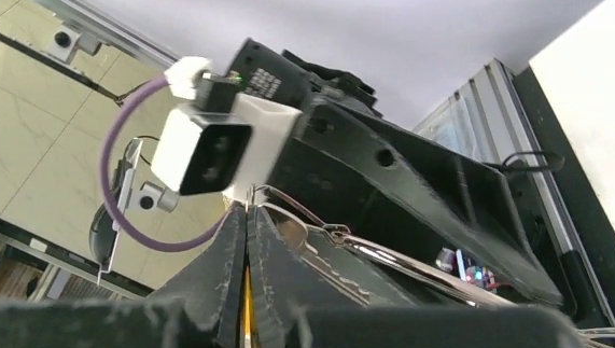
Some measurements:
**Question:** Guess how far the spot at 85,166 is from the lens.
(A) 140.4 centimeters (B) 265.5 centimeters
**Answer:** B

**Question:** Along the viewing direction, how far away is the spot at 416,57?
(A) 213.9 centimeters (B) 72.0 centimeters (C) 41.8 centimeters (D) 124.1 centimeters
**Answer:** B

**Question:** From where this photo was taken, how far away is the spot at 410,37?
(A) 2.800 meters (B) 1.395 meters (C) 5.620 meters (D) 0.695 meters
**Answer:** D

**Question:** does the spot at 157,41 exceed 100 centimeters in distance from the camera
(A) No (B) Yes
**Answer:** A

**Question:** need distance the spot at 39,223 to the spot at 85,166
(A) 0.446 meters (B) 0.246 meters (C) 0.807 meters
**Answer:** A

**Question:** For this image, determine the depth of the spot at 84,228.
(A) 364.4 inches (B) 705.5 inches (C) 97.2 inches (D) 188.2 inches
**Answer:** C

